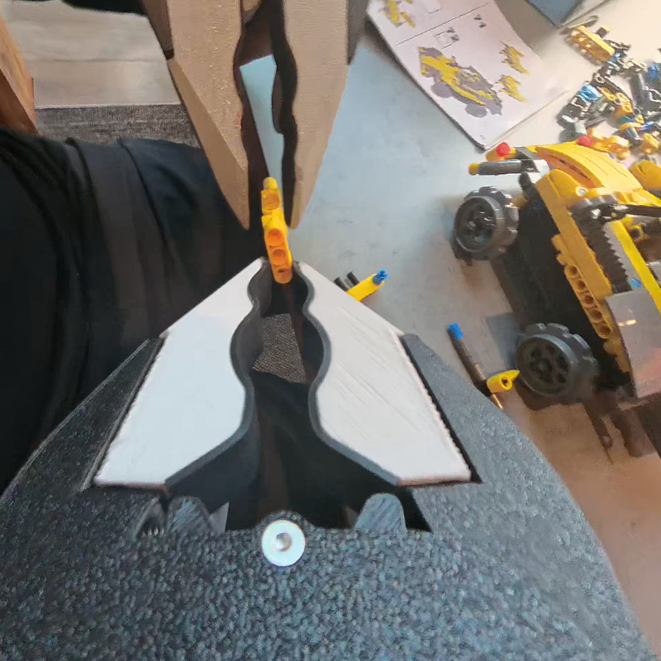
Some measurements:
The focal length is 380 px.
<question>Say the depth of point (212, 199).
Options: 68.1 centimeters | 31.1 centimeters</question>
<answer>31.1 centimeters</answer>
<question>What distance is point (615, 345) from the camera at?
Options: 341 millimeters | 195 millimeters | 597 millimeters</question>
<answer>195 millimeters</answer>
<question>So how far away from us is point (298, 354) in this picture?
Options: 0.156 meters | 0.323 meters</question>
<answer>0.323 meters</answer>
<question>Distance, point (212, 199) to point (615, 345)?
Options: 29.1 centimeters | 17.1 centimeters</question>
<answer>29.1 centimeters</answer>
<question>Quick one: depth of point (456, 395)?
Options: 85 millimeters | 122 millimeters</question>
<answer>85 millimeters</answer>
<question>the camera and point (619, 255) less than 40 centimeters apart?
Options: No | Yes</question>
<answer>Yes</answer>
